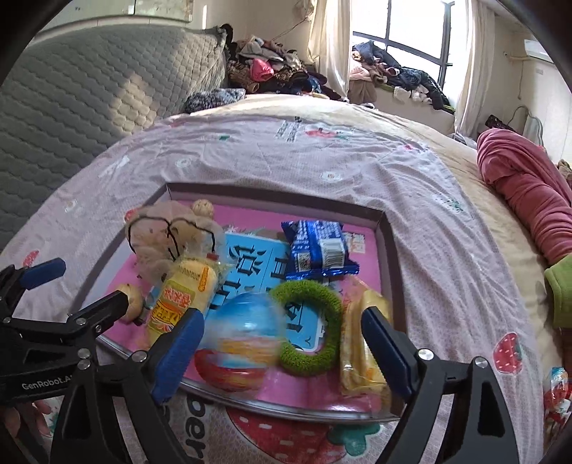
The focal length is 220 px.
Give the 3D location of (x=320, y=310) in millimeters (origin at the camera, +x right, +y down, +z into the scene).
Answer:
(32, 54, 188)

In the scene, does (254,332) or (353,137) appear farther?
(353,137)

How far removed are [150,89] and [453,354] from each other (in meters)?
1.168

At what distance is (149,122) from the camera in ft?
2.210

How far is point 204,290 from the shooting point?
6.13 inches

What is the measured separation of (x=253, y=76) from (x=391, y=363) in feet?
5.481

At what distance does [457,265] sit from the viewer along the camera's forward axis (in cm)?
22.6

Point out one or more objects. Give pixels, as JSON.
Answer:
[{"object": "yellow snack bag", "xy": [359, 342]}]

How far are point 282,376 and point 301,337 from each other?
38 mm

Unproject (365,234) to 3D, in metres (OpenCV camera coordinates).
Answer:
(0.099, -0.018, 0.253)

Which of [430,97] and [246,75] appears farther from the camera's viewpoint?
[430,97]

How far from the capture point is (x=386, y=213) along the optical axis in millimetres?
241

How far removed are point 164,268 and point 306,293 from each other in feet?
0.416

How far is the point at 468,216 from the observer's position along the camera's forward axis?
0.307 meters

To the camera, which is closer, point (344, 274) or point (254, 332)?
point (254, 332)

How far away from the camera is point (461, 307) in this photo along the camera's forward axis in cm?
18.3

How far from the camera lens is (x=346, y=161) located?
15.02 inches

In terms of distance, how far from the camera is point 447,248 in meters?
0.246
